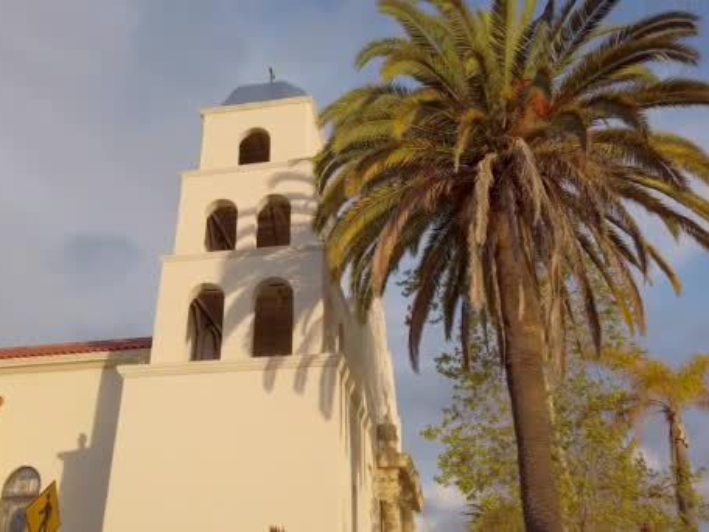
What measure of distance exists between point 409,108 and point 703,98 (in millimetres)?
5105

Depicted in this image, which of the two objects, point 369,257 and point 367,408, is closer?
point 369,257

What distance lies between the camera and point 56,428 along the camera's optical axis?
19.1m

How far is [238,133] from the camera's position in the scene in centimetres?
2069

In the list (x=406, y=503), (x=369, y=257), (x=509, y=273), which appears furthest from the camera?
(x=406, y=503)

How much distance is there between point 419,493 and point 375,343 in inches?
212

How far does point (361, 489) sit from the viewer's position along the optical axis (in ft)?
61.3

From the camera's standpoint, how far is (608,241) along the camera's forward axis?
13.6 metres

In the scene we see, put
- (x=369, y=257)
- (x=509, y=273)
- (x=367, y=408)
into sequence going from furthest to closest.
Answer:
1. (x=367, y=408)
2. (x=369, y=257)
3. (x=509, y=273)

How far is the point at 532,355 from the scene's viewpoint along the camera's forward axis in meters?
13.3

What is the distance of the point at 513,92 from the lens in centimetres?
1387

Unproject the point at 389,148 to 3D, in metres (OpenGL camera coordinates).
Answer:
(0.63, 2.14, -13.98)

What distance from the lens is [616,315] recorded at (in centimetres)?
1907

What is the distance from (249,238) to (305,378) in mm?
4206

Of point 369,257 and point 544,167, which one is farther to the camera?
point 369,257

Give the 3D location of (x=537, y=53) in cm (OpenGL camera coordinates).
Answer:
(328, 382, -1394)

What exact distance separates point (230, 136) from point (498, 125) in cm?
906

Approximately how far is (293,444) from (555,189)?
717 centimetres

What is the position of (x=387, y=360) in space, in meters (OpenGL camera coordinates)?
(1.23, -3.48, -28.35)

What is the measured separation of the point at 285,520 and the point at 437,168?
741 centimetres

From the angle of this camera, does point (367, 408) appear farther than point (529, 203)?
Yes

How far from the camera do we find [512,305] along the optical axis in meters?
13.6

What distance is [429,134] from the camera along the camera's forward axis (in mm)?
14695
